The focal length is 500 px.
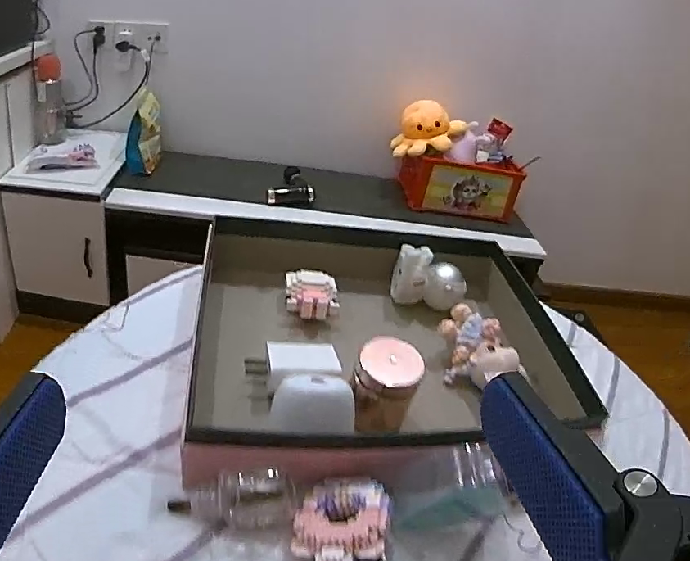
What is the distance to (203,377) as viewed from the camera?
0.34 meters

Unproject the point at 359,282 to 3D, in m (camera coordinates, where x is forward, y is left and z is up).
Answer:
(0.475, -0.014, -0.002)

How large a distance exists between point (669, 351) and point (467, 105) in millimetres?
1305

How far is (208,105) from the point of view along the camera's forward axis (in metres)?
1.35

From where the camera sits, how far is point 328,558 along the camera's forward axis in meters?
0.23

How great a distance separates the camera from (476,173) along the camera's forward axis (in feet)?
4.35

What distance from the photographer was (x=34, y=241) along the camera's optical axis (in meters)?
1.12

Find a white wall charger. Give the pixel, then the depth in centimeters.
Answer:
[298, 359], 34.0 centimeters

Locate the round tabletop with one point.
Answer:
(115, 528)

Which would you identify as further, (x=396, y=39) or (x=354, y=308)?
(x=396, y=39)

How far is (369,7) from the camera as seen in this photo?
1244 mm

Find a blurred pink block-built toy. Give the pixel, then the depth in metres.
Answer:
[341,528], 0.243 metres

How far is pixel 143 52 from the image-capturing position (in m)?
1.22

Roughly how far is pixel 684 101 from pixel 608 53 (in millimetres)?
430

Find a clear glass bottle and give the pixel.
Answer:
(245, 498)

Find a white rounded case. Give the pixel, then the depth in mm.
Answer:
[311, 402], 282 mm

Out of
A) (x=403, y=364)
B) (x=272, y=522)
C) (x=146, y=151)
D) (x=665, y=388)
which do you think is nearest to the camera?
(x=272, y=522)

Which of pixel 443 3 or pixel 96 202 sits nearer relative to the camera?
pixel 96 202

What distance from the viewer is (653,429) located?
0.38 metres

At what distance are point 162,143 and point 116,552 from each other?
1363 millimetres

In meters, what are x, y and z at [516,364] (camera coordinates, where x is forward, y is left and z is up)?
(0.371, -0.133, -0.066)

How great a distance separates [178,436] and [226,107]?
123.6cm
